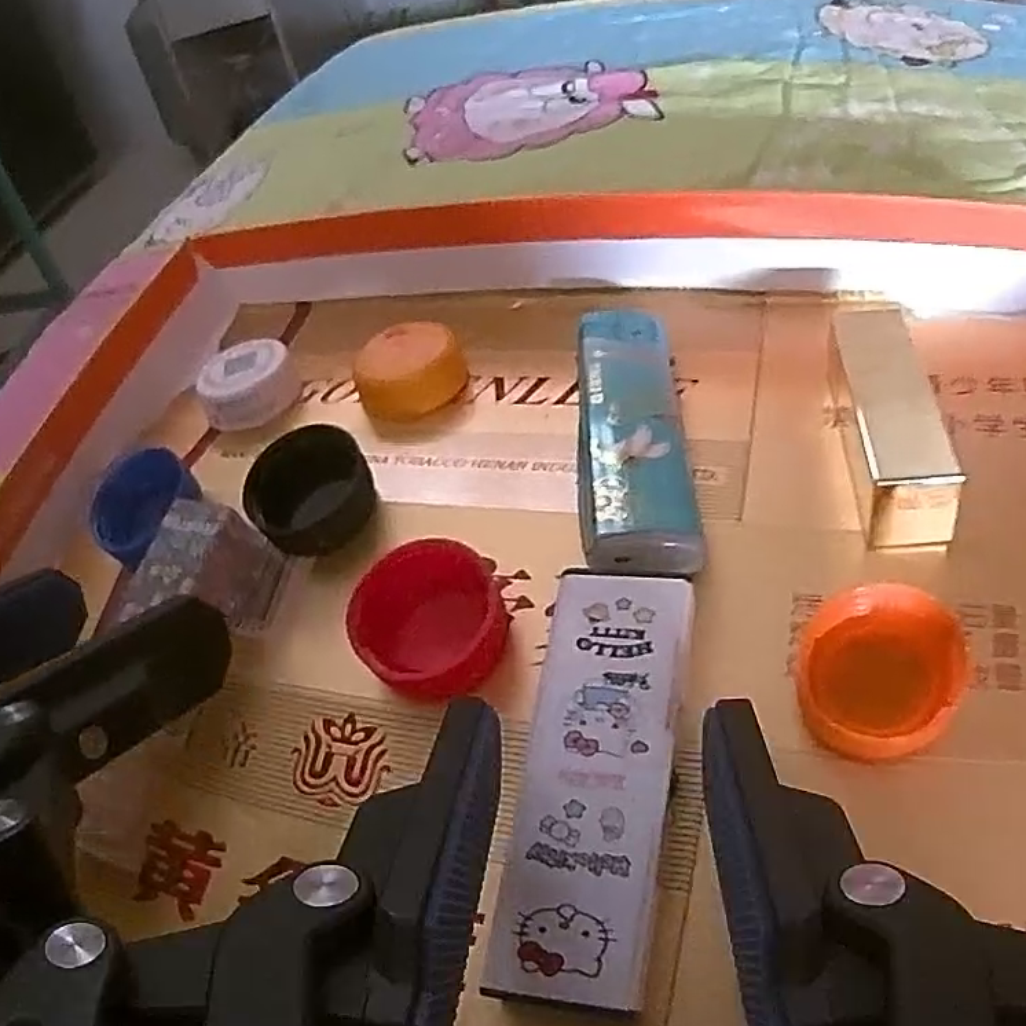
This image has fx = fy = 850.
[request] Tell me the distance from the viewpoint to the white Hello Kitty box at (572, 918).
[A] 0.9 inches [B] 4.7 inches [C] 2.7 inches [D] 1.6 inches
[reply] B
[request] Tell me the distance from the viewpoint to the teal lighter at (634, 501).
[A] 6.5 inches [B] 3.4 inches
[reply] A
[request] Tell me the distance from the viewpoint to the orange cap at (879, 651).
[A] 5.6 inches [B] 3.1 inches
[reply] A
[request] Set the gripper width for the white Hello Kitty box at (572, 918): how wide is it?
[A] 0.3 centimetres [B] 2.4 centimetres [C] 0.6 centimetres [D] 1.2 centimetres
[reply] B
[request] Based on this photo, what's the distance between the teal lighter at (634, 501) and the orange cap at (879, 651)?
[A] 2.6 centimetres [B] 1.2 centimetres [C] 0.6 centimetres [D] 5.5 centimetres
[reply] D
